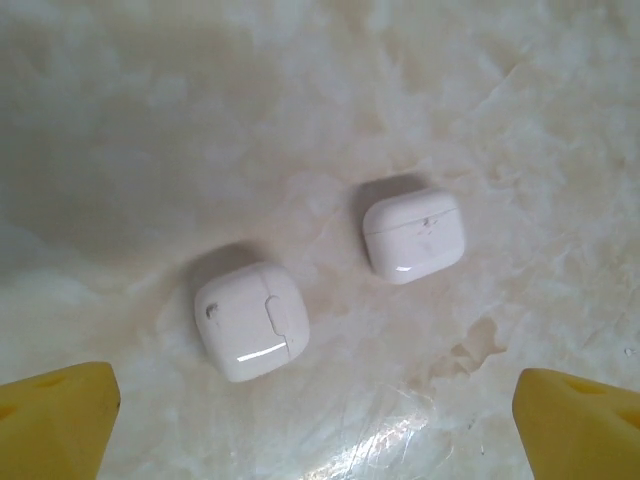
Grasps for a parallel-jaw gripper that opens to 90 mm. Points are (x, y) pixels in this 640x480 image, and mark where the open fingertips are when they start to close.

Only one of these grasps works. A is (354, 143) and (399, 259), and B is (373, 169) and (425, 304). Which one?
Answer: B

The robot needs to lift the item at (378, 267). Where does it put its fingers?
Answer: [[389, 177], [422, 293]]

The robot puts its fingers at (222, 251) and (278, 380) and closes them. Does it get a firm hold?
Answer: Yes

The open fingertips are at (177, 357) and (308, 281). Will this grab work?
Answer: Yes

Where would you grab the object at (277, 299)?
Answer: [[174, 349], [313, 292]]

